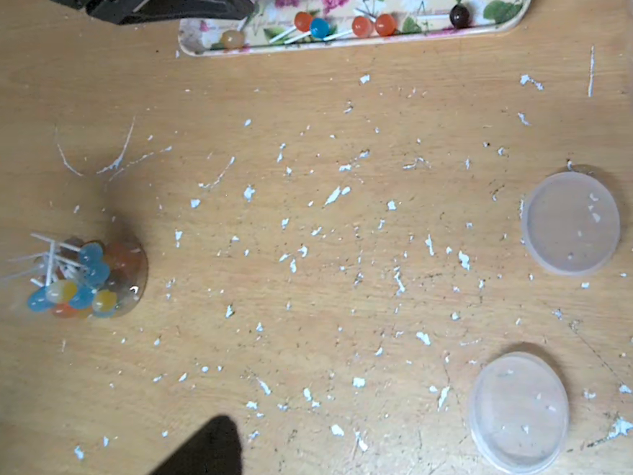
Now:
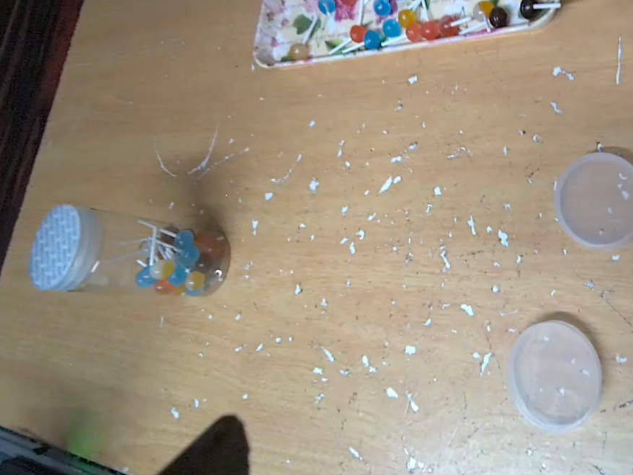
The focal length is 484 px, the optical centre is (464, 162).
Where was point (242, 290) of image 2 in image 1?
[162, 311]
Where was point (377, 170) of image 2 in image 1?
[323, 179]
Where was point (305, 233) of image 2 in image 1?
[239, 248]
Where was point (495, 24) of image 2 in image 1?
[458, 24]
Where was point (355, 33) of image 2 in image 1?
[300, 21]
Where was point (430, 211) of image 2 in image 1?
[383, 227]
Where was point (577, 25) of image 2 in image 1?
[547, 30]
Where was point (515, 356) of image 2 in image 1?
[476, 390]
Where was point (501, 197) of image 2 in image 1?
[462, 215]
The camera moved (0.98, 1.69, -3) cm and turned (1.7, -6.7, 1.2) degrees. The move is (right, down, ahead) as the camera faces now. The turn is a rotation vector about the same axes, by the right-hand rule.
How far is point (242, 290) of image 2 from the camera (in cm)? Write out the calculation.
Match in image 1: (162, 311)
Lens distortion: small, but non-square pixels can throw off triangulation
Depth by eye ≈ 41.0 cm
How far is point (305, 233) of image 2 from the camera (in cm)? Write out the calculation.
Match in image 1: (239, 248)
Lens distortion: small, but non-square pixels can throw off triangulation
Depth by eye ≈ 39.6 cm
